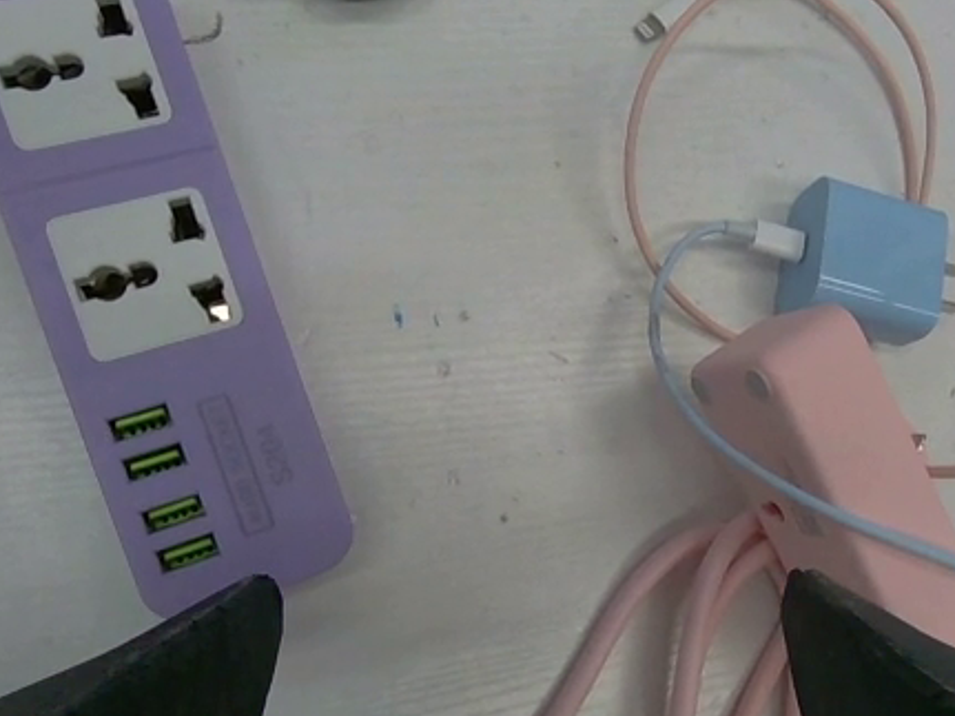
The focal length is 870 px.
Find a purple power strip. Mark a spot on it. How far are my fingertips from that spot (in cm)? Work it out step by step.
Where the fingertips would meet: at (533, 584), depth ~ 14.8 cm
Purple power strip: at (220, 395), depth ~ 19.7 cm
Forward = object depth - fingertip depth = 19.7 - 14.8 = 4.9 cm
Right of the fingertips ~ -7.4 cm
Down from the fingertips ~ -3.5 cm
Total distance = sqrt(forward**2 + right**2 + down**2) = sqrt(4.9**2 + (-7.4)**2 + (-3.5)**2) = 9.5 cm
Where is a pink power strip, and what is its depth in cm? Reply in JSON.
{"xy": [796, 391], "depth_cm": 19.8}
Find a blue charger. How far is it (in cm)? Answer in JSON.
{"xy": [874, 258], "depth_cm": 25.5}
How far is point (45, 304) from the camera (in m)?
0.188
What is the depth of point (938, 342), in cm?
29.5
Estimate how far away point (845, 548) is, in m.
0.208
